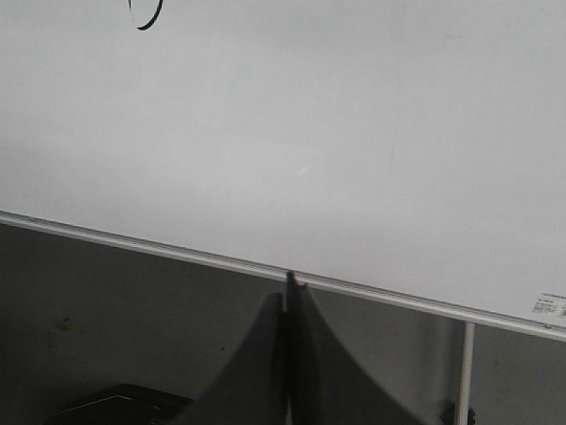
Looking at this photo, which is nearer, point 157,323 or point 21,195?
point 21,195

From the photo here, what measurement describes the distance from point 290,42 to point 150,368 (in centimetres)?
92.8

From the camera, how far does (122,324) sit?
1104 mm

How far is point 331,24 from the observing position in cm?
31.7

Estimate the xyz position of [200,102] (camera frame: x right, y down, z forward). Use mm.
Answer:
(-66, -88, 375)

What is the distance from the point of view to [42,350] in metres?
1.096

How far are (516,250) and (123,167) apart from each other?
35.1 centimetres

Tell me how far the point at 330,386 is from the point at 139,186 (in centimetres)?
40.0

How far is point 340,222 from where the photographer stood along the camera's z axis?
16.51 inches

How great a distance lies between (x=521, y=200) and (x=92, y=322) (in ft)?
3.301

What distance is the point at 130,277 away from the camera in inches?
44.67

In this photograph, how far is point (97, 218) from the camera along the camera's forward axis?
0.483 meters

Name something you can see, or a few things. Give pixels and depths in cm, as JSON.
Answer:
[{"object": "thin white leg", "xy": [467, 381], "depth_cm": 92.4}]

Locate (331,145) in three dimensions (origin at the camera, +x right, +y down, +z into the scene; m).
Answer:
(0.039, -0.053, 0.374)

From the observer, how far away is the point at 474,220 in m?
0.387

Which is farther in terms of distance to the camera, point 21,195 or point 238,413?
point 21,195

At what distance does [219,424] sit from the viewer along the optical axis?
2.54 inches

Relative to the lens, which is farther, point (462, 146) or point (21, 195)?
point (21, 195)
